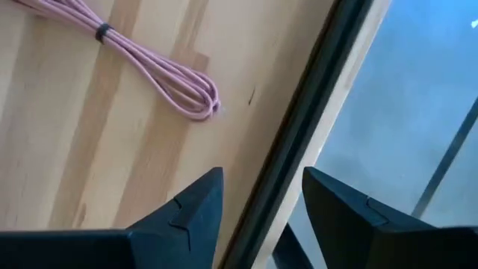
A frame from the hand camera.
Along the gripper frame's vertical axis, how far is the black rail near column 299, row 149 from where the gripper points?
Down by 23 mm.
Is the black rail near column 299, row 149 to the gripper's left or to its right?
Right.
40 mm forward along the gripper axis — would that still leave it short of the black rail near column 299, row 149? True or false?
True.
